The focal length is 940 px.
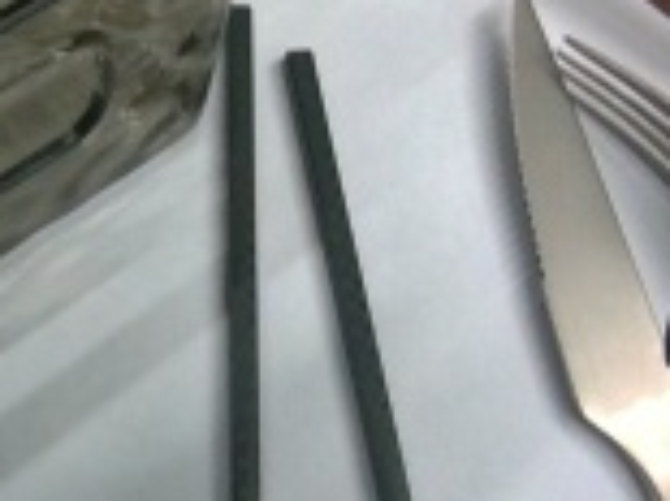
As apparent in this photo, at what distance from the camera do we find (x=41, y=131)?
14.9 cm

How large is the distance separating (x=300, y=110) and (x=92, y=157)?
0.176ft

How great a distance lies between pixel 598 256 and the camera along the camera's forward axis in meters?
0.21

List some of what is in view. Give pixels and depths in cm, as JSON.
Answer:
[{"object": "knife", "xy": [585, 321], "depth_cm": 20.3}]

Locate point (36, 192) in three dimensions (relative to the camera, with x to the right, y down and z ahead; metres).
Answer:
(-0.055, -0.010, 0.168)

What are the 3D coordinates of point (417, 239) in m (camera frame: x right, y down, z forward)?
(0.016, -0.003, 0.206)

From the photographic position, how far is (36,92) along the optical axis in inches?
5.42

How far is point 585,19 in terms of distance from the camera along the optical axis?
241 millimetres

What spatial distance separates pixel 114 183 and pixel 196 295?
0.097 ft

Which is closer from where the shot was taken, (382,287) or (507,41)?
(382,287)

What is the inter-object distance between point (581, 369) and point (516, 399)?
0.045 ft

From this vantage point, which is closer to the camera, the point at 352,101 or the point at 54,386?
the point at 54,386

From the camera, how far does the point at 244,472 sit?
176 mm

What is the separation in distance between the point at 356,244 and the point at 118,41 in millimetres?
76

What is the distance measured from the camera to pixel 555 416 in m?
0.20

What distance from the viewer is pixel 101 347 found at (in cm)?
18.0

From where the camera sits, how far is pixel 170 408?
0.588 feet

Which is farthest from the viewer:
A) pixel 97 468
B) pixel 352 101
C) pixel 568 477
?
pixel 352 101
